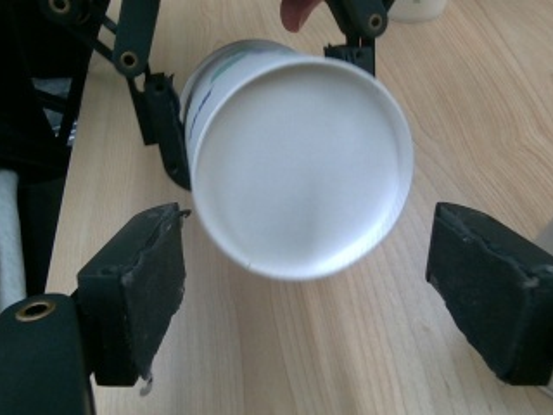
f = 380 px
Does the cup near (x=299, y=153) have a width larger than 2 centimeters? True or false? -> True
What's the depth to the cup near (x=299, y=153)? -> 9.5 centimeters
